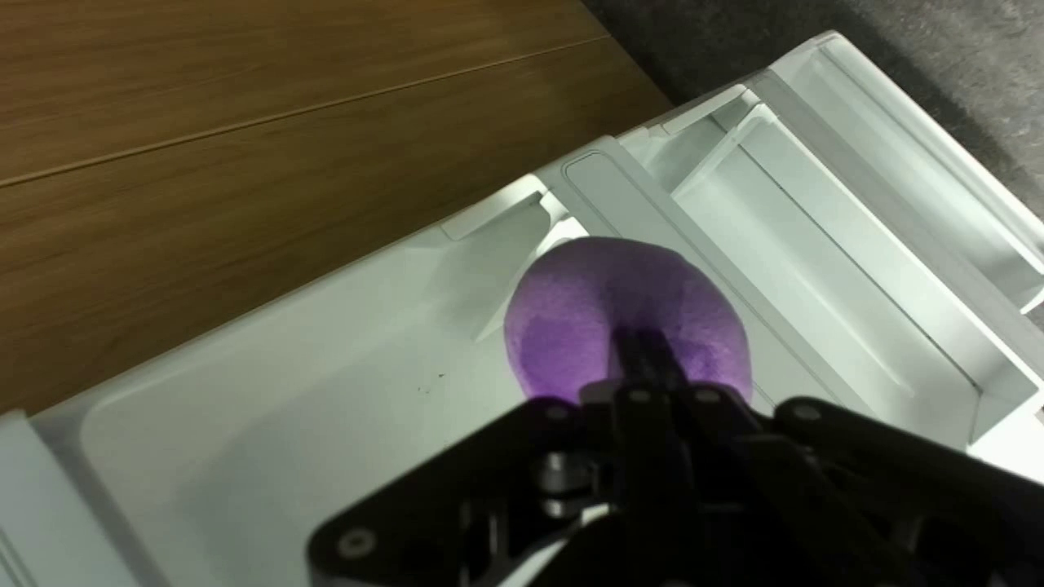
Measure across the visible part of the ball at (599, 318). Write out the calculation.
Actual size: about 6.9 cm
Opposite edges: (504, 321), (737, 316)
Size in the image = sqrt((737 - 504)^2 + (321 - 316)^2) = 233 px
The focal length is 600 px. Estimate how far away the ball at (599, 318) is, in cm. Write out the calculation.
Distance = focal length * actual size / size in the image = 600 * 6.9 / 233 = 17.8 cm
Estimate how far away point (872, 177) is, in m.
0.60
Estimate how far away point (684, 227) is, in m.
0.38
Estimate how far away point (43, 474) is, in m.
0.17
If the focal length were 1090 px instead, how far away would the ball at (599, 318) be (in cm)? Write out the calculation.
Distance = focal length * actual size / size in the image = 1090 * 6.9 / 233 = 32.3 cm
